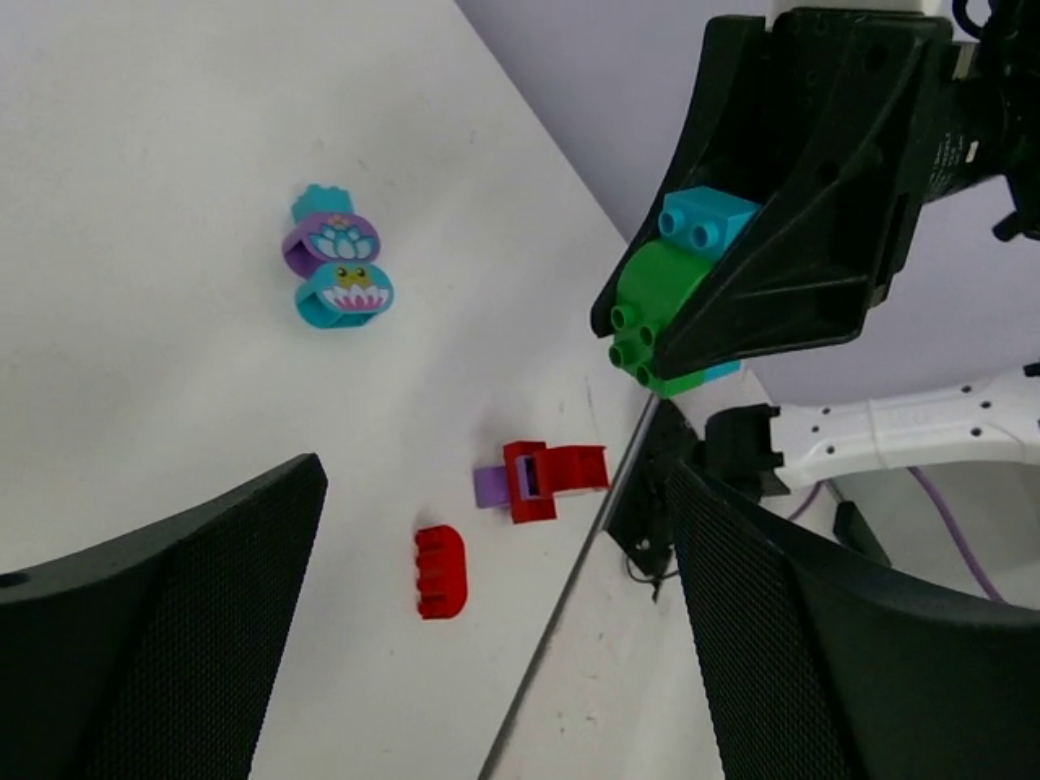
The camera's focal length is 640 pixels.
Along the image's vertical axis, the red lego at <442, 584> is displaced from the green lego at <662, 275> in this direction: down.
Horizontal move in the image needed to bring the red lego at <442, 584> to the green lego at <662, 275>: right.
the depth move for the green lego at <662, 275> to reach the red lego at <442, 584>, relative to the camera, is farther
